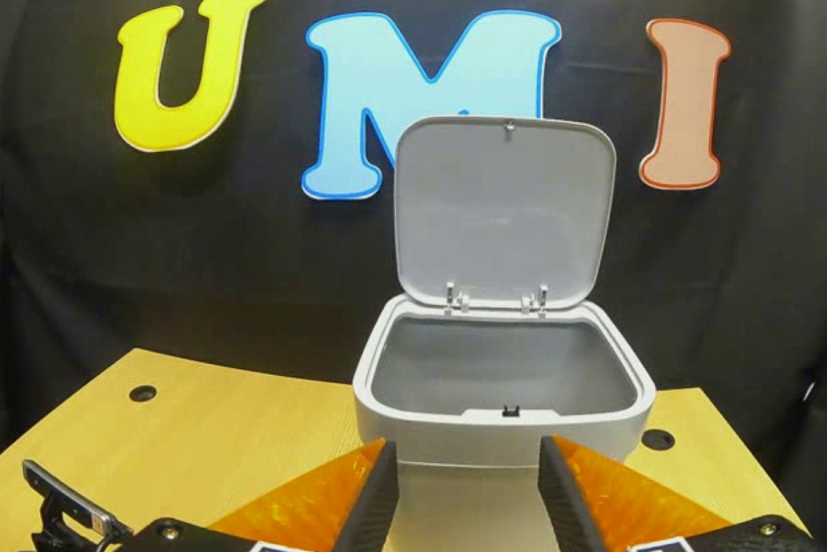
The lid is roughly 0.19 meters across.
